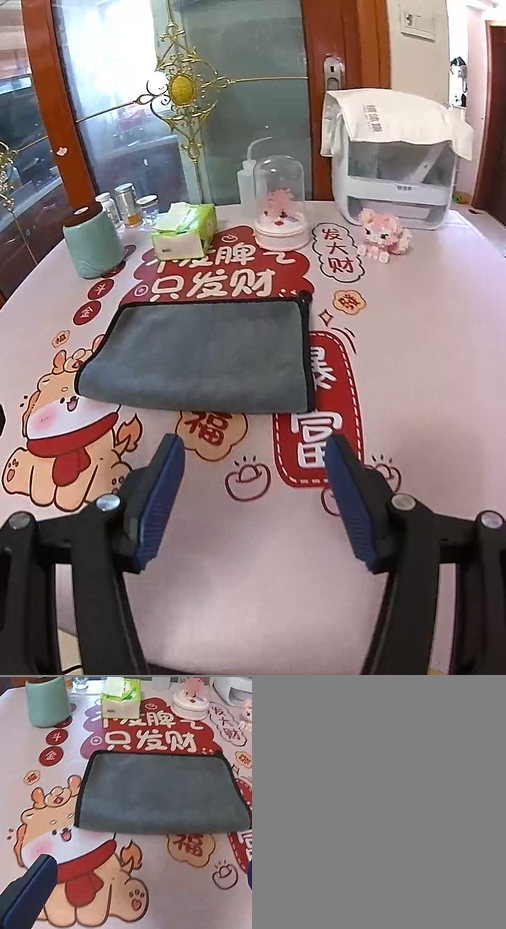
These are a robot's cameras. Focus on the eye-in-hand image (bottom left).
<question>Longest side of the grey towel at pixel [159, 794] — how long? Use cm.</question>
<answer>29.5 cm.</answer>
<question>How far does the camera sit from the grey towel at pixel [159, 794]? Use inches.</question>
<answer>15.6 in.</answer>
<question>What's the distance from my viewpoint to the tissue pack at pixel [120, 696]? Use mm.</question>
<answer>515 mm.</answer>
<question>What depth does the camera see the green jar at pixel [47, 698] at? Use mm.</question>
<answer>456 mm.</answer>
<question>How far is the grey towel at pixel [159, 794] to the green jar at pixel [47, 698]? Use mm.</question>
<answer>343 mm.</answer>
